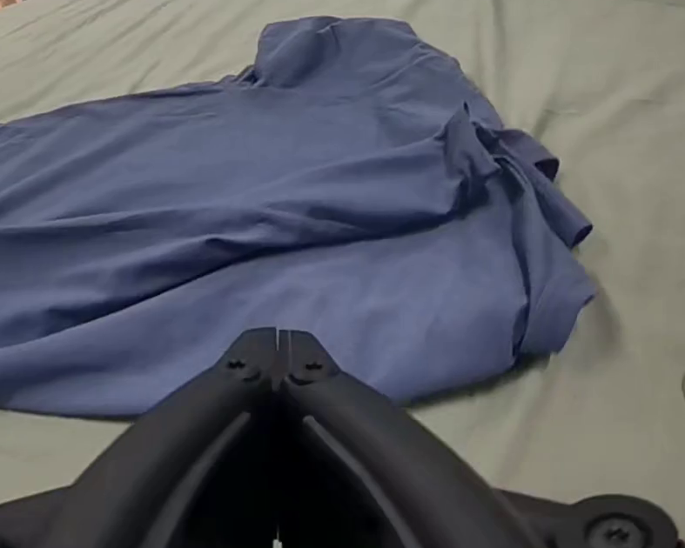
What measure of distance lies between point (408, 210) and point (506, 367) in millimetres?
100

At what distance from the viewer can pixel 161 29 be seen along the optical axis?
1.841ft

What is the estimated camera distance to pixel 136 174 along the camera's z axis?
1.117 feet

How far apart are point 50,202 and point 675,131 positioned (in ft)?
1.539

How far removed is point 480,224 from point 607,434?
0.406 feet

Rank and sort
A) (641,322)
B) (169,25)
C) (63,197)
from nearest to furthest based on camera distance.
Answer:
(641,322) → (63,197) → (169,25)

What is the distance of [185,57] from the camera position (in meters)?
0.485

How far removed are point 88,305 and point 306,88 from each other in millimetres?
245

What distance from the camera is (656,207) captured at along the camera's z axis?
10.30 inches

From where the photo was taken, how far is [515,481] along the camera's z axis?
18.9cm

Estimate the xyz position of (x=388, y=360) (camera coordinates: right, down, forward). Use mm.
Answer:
(20, 38, 216)

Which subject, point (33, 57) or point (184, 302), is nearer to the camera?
point (184, 302)

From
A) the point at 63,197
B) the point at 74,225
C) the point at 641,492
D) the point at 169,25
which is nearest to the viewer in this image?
the point at 641,492

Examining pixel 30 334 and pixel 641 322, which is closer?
pixel 641 322

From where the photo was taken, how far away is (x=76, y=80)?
1.614 ft

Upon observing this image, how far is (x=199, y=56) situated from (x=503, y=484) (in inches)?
18.98

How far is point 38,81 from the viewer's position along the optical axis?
511mm

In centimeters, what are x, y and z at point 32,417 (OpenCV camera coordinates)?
(-15.2, 8.4, 22.0)

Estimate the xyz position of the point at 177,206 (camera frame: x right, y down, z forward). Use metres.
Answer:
(-0.100, -0.038, 0.287)

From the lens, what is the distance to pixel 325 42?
1.326 ft

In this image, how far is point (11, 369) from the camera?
0.755ft

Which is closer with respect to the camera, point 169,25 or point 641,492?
point 641,492

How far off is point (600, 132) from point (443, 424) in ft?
0.751
